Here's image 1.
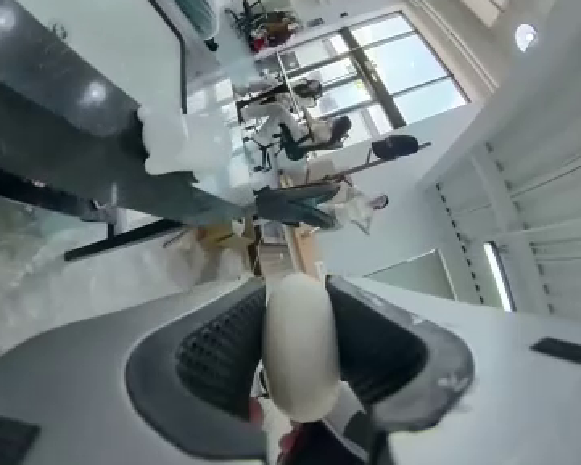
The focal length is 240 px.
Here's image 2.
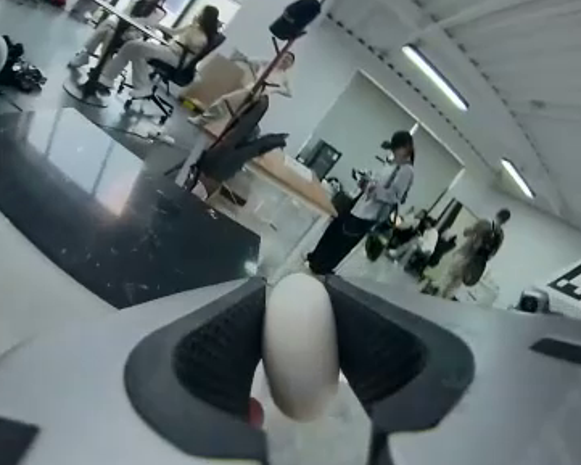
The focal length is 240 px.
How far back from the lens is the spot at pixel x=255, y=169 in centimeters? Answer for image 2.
138 cm
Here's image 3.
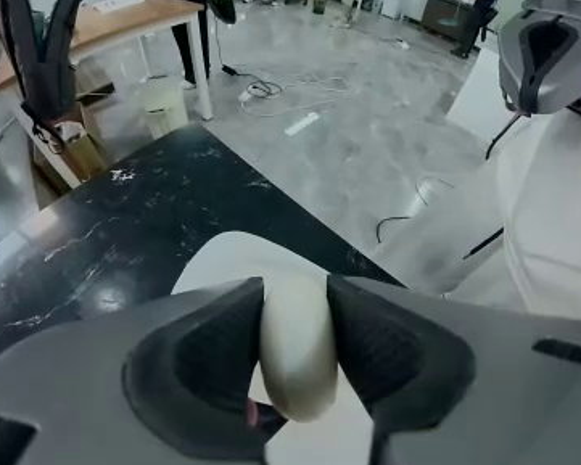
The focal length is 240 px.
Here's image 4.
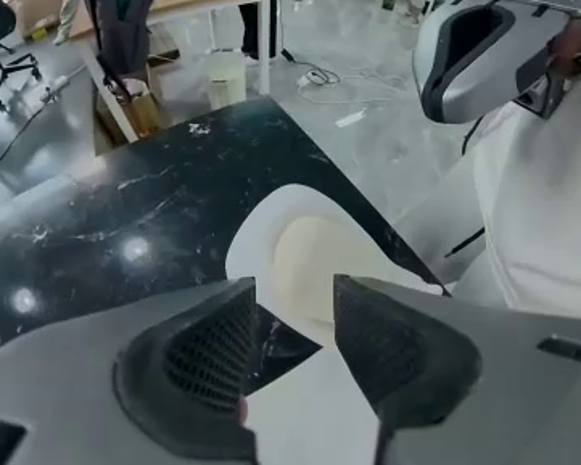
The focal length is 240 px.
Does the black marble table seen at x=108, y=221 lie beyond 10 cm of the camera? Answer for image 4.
yes
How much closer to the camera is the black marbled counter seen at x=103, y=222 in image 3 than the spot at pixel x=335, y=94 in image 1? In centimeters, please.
441 cm
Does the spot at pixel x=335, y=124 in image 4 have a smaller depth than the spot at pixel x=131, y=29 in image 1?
no
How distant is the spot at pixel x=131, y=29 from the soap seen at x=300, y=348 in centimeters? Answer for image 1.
49 cm
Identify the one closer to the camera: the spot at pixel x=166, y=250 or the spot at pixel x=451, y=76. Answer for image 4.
the spot at pixel x=451, y=76
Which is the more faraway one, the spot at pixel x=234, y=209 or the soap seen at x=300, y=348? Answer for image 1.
the spot at pixel x=234, y=209
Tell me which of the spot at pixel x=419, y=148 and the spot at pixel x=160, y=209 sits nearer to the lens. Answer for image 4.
the spot at pixel x=160, y=209
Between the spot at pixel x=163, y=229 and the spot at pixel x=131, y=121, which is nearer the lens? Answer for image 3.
the spot at pixel x=163, y=229
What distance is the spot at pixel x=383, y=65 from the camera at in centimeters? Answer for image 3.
208 cm
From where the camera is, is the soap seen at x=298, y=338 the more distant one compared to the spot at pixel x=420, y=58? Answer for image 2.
no
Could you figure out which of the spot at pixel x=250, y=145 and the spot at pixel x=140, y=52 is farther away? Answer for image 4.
the spot at pixel x=140, y=52
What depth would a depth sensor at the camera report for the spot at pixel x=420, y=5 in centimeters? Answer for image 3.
270 cm
